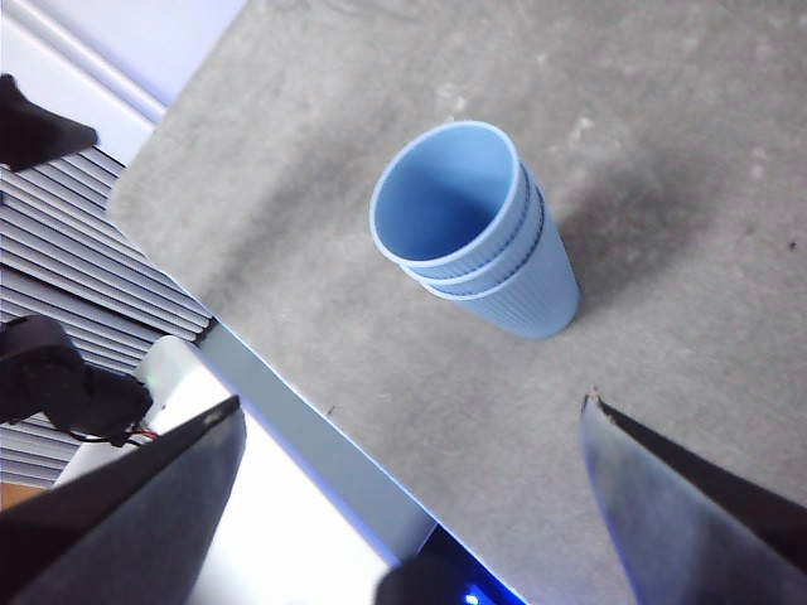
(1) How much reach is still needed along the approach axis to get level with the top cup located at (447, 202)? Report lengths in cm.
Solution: 21.6
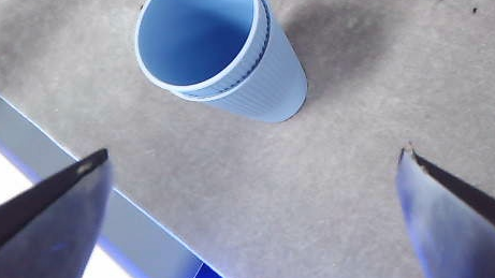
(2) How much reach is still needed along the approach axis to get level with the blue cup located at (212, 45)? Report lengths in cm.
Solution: 21.7
